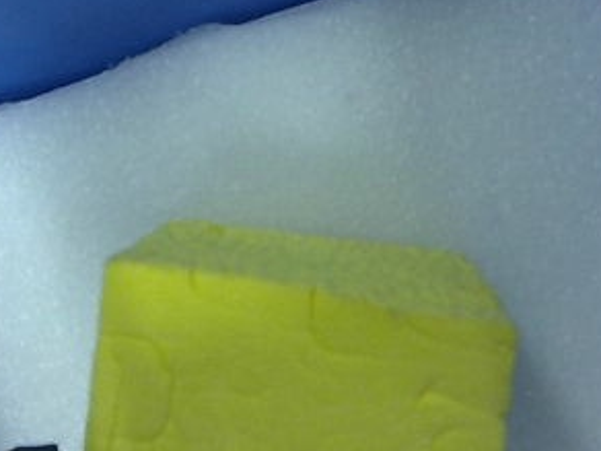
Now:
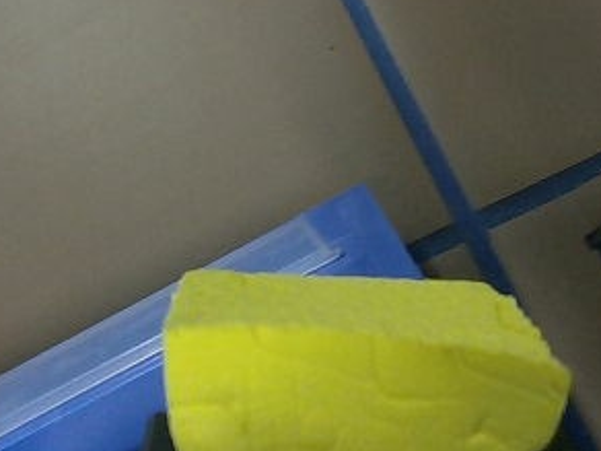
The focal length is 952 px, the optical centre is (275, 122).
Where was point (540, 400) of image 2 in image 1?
moved
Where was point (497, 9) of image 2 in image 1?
out of view
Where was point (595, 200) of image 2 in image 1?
out of view
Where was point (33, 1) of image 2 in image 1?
out of view
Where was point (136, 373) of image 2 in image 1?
out of view
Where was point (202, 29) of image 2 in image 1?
out of view
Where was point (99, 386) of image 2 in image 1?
out of view
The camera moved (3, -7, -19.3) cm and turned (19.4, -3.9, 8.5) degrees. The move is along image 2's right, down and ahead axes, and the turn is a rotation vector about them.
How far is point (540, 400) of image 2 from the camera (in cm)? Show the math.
In image 1: it moved, so can't triangulate
Depth by eye ≈ 13.4 cm
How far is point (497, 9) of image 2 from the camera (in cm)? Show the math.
In image 1: out of view, so can't triangulate
Depth by eye ≈ 45.0 cm
